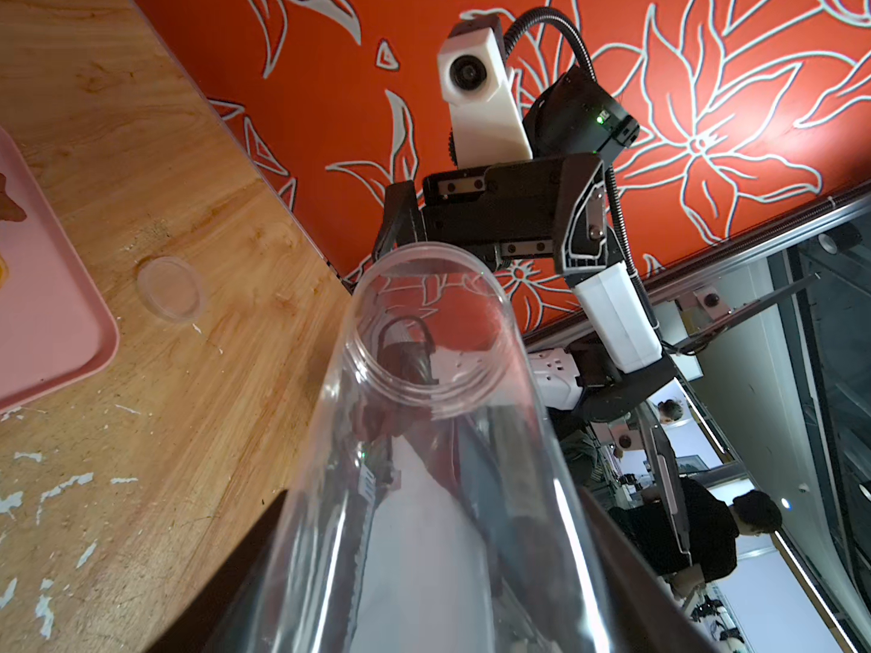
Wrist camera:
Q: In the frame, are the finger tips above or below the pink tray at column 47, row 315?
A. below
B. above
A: A.
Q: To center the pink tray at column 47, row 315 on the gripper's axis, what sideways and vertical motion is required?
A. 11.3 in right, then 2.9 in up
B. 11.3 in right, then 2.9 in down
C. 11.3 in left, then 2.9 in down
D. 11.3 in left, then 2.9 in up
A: C.
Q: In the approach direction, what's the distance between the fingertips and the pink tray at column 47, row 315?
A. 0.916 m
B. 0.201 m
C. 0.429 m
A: B.
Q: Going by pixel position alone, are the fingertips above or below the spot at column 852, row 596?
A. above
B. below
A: A.
